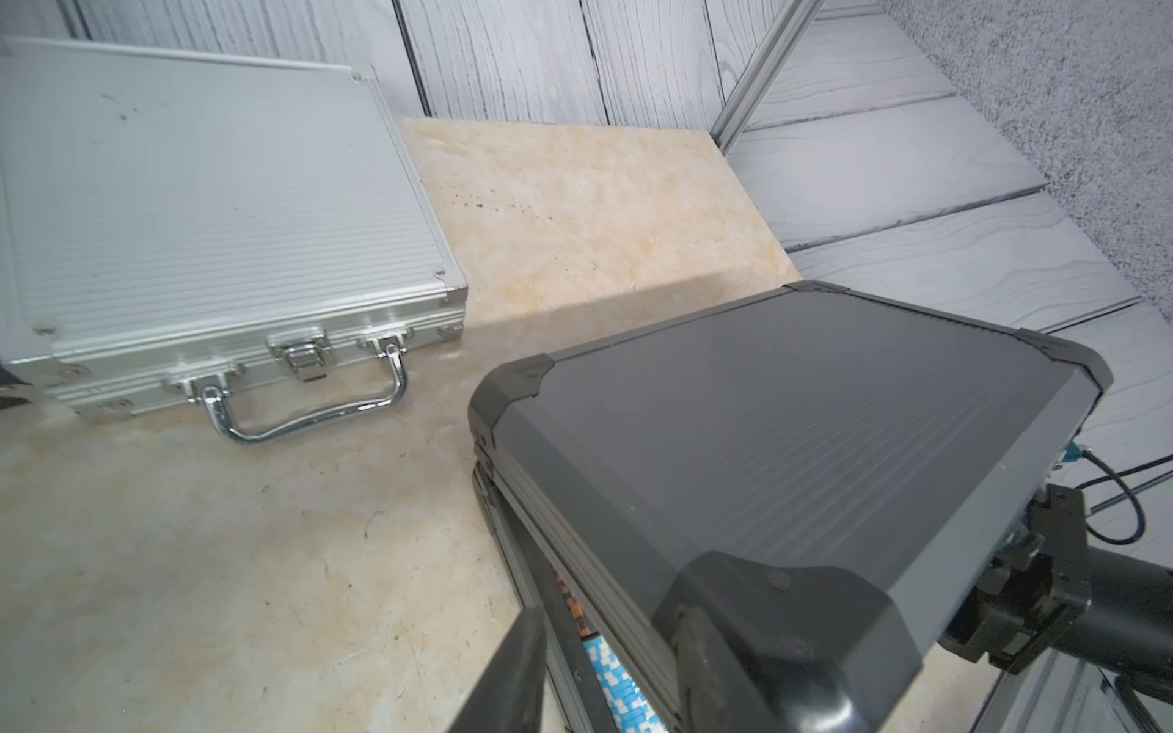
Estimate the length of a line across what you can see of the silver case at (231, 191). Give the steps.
Physical size ≈ 24.1 cm
Edges: (211, 419), (243, 56)
Size in the image = √((243 − 211)² + (419 − 56)²) = 364 px
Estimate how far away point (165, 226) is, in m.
0.22
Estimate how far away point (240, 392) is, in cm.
25.0
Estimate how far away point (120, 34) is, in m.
0.30
